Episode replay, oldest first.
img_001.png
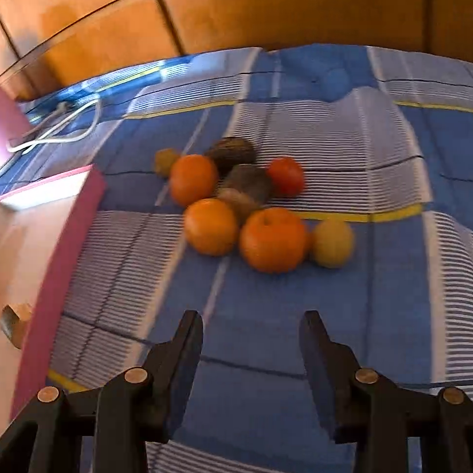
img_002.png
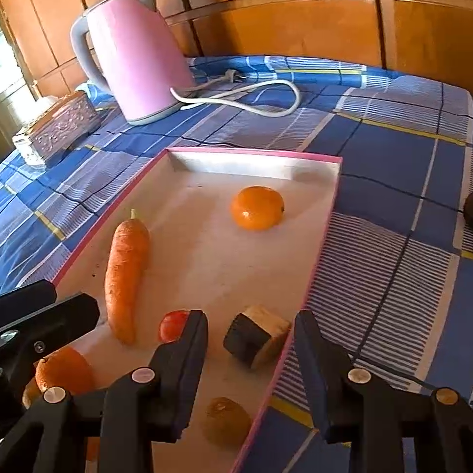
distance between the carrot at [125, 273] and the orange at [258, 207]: 10.8 cm
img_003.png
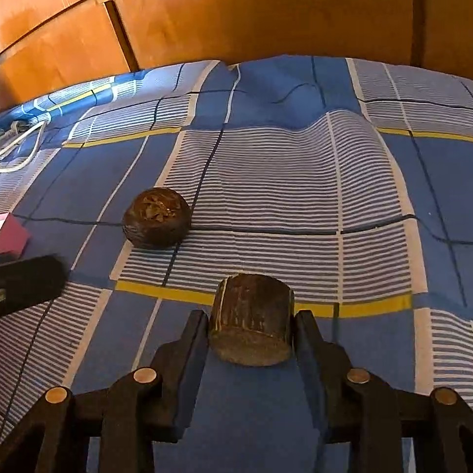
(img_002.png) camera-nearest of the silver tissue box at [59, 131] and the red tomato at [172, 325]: the red tomato
